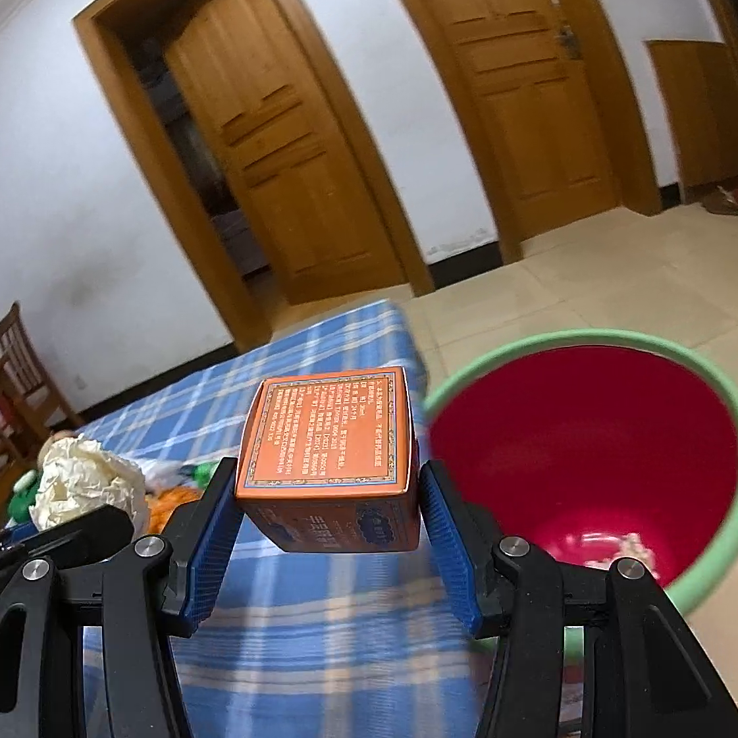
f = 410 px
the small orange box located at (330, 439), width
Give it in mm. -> About 48 millimetres.
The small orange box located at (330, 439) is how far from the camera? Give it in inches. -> About 4.3 inches.
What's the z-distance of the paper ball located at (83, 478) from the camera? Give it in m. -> The depth is 0.130 metres.
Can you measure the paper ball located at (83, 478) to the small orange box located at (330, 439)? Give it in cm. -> Looks like 10.1 centimetres.
